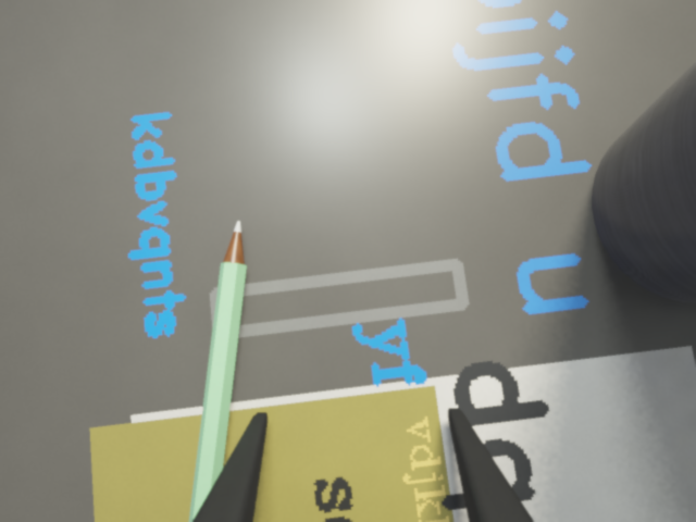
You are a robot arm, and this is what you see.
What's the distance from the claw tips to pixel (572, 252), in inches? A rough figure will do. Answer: Roughly 3 inches.
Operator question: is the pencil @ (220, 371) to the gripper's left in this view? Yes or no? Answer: Yes
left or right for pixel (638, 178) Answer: Right!
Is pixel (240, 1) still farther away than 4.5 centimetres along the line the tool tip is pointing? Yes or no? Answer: Yes
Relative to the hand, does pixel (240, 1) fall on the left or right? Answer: Looks like left.
